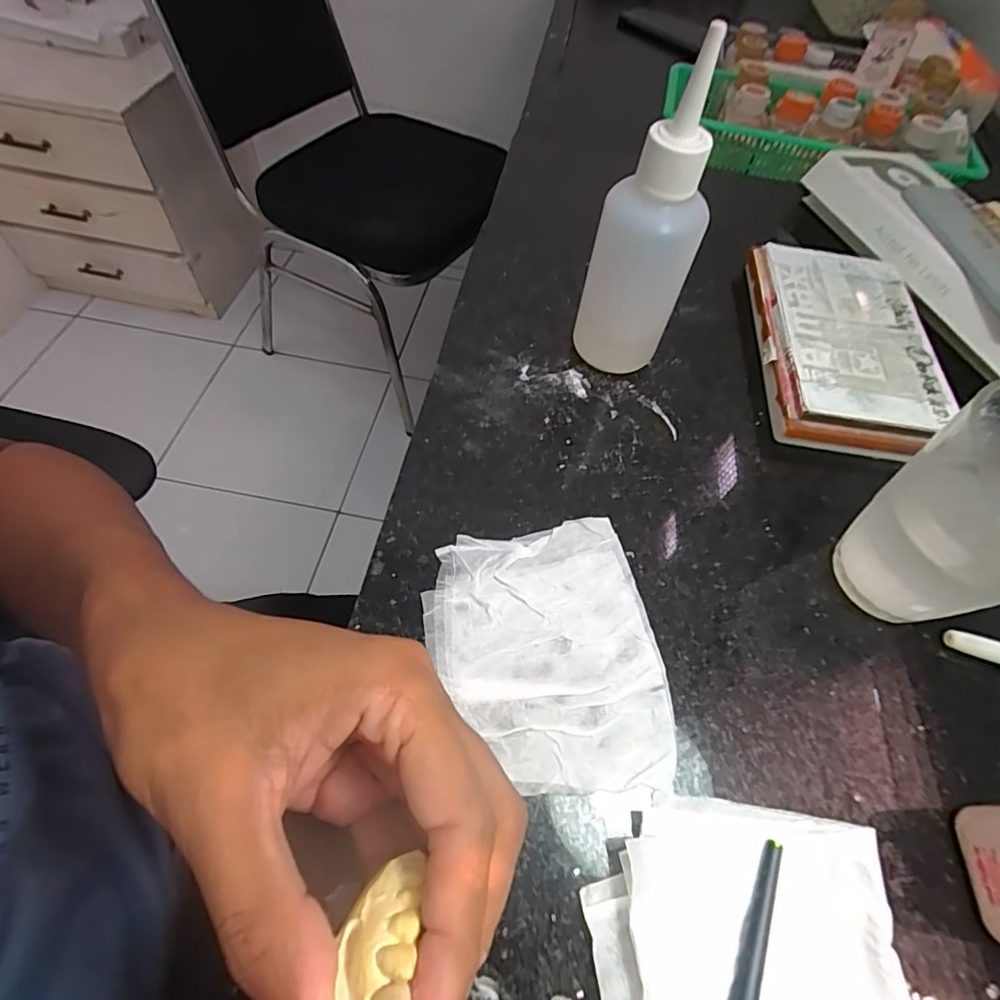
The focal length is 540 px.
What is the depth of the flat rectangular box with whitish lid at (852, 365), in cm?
31.1
